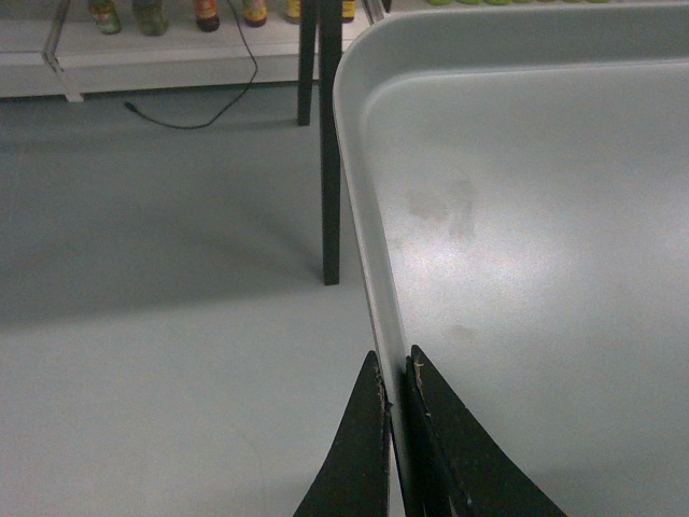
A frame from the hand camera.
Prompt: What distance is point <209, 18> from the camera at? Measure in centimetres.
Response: 124.4 centimetres

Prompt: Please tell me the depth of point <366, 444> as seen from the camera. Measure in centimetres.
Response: 6.9 centimetres

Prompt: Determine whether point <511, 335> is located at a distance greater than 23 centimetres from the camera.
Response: nope

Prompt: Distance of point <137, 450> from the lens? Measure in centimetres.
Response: 85.3 centimetres

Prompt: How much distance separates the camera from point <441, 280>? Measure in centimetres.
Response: 11.1 centimetres

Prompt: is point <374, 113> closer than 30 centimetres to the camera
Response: yep

